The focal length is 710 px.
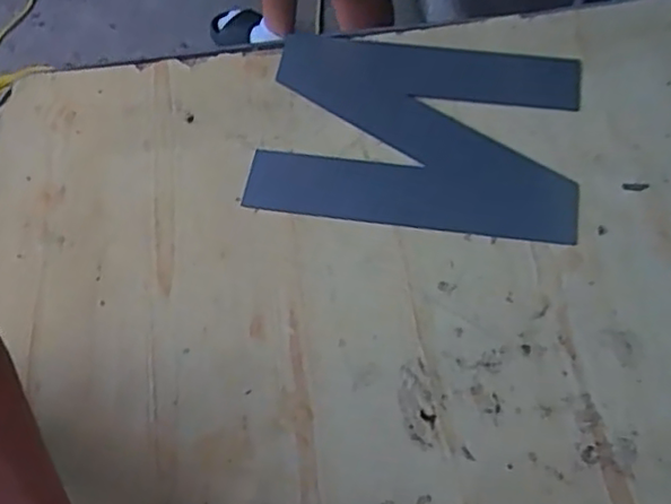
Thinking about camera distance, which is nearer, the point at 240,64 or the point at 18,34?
the point at 240,64

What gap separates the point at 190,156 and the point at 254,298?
138mm

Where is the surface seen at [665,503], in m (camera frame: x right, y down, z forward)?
(0.194, 0.148, 0.416)

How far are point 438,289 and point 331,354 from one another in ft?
0.291

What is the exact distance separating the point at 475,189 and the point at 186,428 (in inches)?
10.67

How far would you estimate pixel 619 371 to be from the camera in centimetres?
46.0

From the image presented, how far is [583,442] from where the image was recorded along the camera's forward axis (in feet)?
1.441

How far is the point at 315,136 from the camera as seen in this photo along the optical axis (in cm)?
57.7

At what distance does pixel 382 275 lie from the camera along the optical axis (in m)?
0.512

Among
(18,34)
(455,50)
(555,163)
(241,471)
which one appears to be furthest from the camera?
(18,34)

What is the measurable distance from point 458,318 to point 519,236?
3.18 inches

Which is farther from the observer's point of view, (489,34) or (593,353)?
(489,34)

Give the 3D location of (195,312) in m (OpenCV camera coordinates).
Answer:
(-0.099, 0.043, 0.505)

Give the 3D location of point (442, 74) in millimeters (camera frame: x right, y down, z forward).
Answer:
(90, -150, 595)

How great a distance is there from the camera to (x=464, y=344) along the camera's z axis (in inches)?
18.83

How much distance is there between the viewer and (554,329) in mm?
478

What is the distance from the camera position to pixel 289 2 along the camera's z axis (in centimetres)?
117.4

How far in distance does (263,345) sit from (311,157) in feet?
0.536

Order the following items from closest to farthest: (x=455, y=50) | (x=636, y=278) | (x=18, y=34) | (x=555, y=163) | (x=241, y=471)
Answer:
(x=241, y=471) < (x=636, y=278) < (x=555, y=163) < (x=455, y=50) < (x=18, y=34)

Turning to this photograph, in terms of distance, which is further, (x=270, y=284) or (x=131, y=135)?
(x=131, y=135)

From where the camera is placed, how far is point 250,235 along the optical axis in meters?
0.540

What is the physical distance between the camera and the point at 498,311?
19.27 inches

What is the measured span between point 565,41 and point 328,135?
0.219 meters
